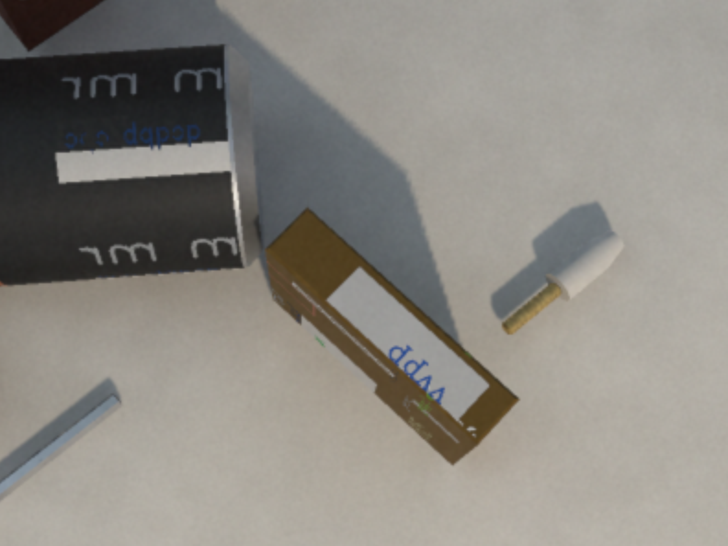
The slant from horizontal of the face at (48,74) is 32°.
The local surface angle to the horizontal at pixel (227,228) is 58°.
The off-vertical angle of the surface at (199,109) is 88°.
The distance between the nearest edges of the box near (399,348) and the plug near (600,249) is 21 mm.
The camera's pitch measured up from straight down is 16°.
